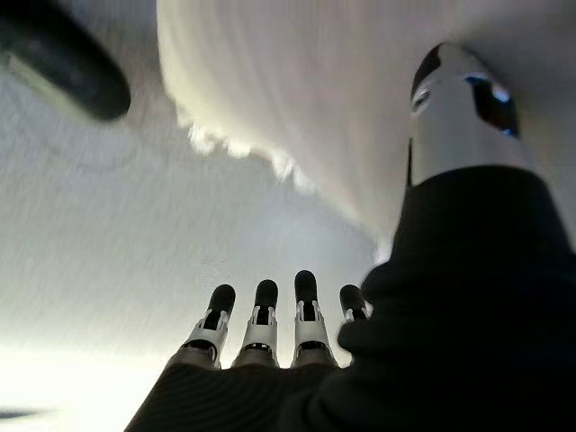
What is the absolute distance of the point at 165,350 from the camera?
45.4 cm

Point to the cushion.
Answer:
(315,100)
